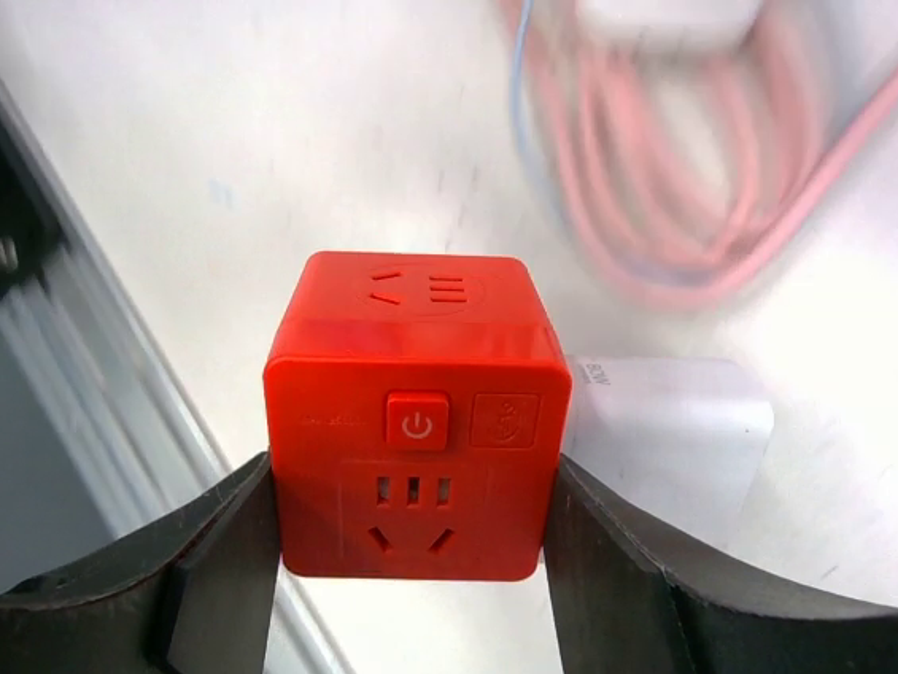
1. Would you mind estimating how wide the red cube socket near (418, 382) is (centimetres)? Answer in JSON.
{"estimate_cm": 5.7}
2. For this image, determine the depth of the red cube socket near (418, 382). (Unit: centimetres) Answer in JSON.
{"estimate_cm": 11.6}
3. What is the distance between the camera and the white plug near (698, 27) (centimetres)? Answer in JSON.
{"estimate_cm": 19.2}
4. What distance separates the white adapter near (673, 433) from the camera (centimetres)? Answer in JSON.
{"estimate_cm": 14.7}
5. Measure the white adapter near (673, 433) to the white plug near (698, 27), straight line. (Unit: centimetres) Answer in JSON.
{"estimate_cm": 13.3}
